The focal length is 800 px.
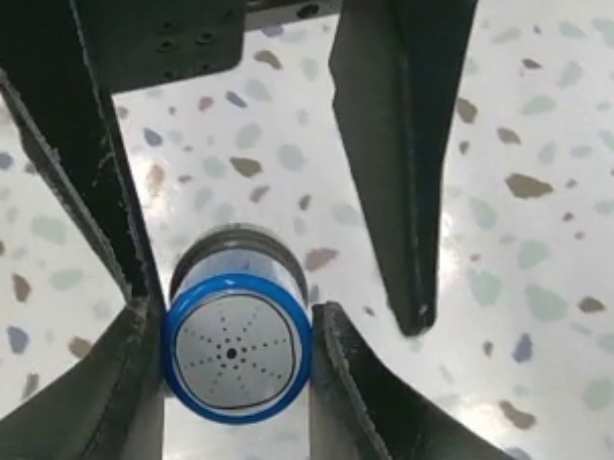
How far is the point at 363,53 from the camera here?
171 millimetres

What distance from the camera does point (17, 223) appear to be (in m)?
0.496

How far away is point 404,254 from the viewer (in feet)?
0.588

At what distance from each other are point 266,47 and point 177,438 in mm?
448

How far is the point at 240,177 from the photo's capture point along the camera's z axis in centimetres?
48.5

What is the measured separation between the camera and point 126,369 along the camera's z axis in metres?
0.108

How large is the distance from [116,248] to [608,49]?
40.2cm

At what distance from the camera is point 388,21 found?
15.5 centimetres

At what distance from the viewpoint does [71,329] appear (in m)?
0.470

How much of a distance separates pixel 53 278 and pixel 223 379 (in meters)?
0.374

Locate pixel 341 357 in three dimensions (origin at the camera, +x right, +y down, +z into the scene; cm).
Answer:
(0.5, 1.9, 11.7)

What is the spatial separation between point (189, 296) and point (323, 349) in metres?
0.027

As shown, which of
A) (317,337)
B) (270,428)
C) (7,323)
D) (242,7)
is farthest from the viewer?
(7,323)

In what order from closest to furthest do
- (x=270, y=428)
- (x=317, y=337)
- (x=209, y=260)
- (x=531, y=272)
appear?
(x=270, y=428), (x=317, y=337), (x=209, y=260), (x=531, y=272)

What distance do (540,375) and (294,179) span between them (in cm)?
17.5

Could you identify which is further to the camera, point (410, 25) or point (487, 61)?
point (487, 61)

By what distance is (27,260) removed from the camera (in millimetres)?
487

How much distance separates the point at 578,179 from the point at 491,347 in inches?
4.24

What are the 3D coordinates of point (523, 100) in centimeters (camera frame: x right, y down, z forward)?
(12.6, -7.6, 47.6)

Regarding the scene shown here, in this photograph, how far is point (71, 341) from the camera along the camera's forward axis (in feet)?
1.533

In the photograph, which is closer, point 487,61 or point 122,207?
point 122,207

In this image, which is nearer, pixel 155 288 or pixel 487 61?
pixel 155 288

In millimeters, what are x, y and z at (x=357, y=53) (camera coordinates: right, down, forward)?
(11, -39, 176)
